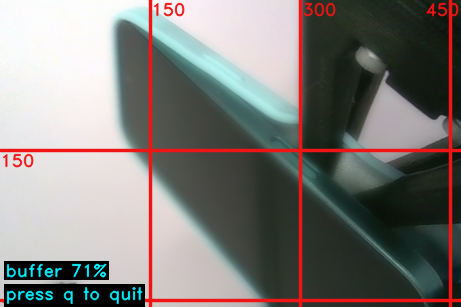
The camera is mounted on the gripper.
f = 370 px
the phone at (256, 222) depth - 13 cm.
